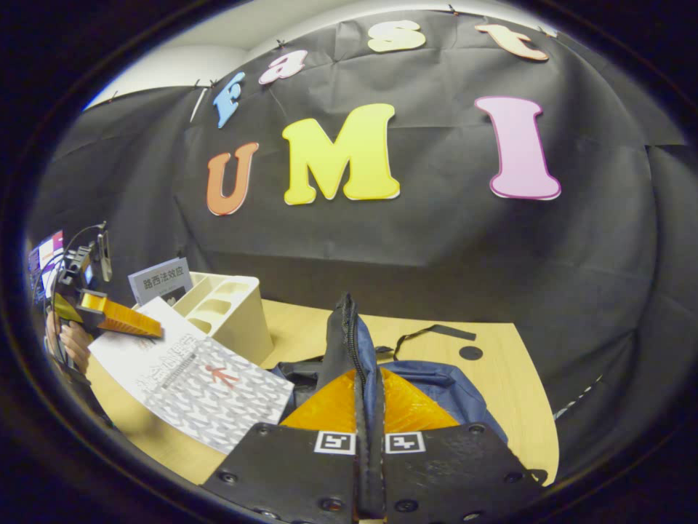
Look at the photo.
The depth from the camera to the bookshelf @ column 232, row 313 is 39 cm.
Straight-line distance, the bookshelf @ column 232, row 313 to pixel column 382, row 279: 38 cm.
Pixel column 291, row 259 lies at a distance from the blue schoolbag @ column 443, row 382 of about 58 cm.
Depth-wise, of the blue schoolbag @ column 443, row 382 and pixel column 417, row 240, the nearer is the blue schoolbag @ column 443, row 382.
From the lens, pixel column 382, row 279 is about 62 cm away.
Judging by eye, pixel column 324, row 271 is 69 cm from the camera.
